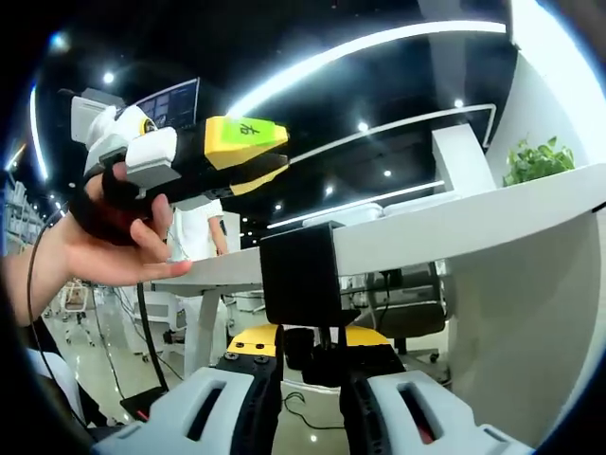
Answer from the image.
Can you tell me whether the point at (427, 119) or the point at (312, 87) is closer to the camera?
The point at (312, 87)
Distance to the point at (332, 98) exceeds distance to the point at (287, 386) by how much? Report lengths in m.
1.45 metres
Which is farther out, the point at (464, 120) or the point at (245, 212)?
The point at (245, 212)
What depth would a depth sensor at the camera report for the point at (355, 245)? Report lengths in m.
0.10 metres
